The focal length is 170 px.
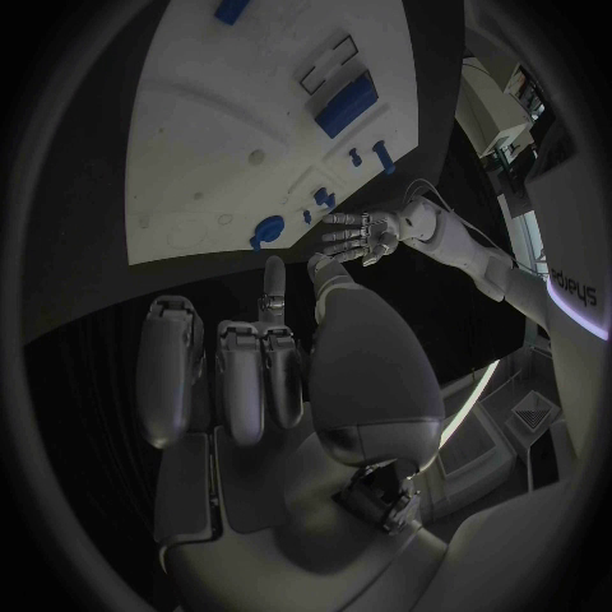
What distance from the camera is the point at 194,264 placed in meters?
0.287

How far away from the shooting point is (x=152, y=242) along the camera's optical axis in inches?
6.76

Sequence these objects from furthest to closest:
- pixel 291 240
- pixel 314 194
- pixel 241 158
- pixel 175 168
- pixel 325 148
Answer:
1. pixel 291 240
2. pixel 314 194
3. pixel 325 148
4. pixel 241 158
5. pixel 175 168

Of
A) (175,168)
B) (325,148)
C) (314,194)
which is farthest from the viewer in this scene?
(314,194)

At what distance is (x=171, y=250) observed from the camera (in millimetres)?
213

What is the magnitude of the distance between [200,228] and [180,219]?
1.69 inches

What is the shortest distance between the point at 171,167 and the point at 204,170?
33 millimetres

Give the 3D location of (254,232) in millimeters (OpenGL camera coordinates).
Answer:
(-88, 107, -298)

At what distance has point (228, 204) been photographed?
19.3 centimetres

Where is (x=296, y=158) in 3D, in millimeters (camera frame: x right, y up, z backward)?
(-7, 151, -190)

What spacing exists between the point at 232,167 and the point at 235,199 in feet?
0.151

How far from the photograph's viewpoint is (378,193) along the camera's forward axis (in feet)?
1.268

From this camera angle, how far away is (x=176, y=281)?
0.294m

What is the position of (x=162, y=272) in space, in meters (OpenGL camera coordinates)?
(-0.246, 0.047, -0.240)

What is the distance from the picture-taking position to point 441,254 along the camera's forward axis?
0.350 meters

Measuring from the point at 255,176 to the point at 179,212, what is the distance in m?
0.096

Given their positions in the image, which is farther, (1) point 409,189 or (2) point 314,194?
(1) point 409,189

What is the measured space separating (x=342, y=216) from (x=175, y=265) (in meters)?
0.334

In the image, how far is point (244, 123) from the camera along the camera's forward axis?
113 mm

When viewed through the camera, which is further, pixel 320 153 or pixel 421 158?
pixel 421 158

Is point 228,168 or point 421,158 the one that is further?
point 421,158

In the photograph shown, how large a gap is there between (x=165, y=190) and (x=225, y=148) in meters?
0.066

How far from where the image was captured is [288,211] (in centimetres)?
29.1
